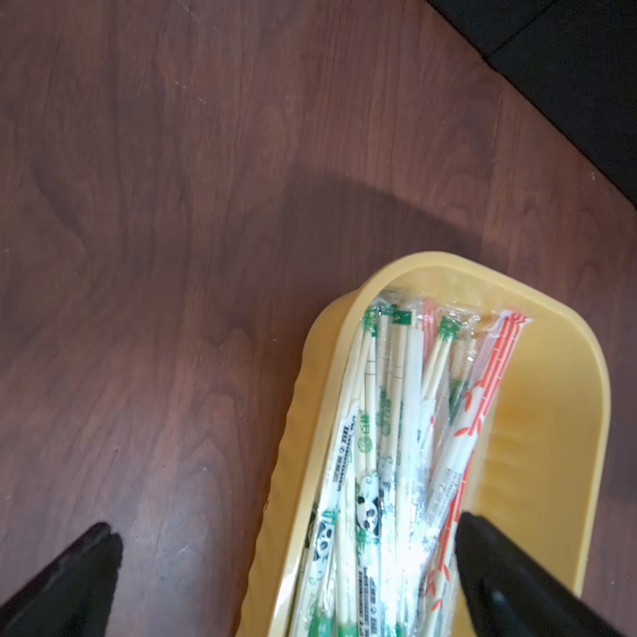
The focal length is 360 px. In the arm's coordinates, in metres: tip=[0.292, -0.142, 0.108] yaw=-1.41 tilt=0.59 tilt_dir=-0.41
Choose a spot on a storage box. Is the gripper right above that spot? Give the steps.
Storage box: pixel (553, 420)
Spot straight below the gripper: (232, 430)
Gap right in the picture ≈ 0.180 m
Gap up in the picture ≈ -0.002 m
Picture right, in the arm's axes = (cos(yaw), sin(yaw)) = (cos(-1.41), sin(-1.41)) = (0.160, -0.987)
Picture up, in the arm's axes = (-sin(yaw), cos(yaw)) = (0.987, 0.160)
Move = gap right × picture right + gap up × picture up = 0.180 × (0.160, -0.987) + (-0.002) × (0.987, 0.160) = (0.027, -0.178) m
New position = tip + move = (0.292, -0.142) + (0.027, -0.178) = (0.319, -0.320) m
Distance to move = √(0.027² + (-0.178)²) = 0.180 m
Lined up (within 0.02 m)? 0.180 ≥ 0.02, so no
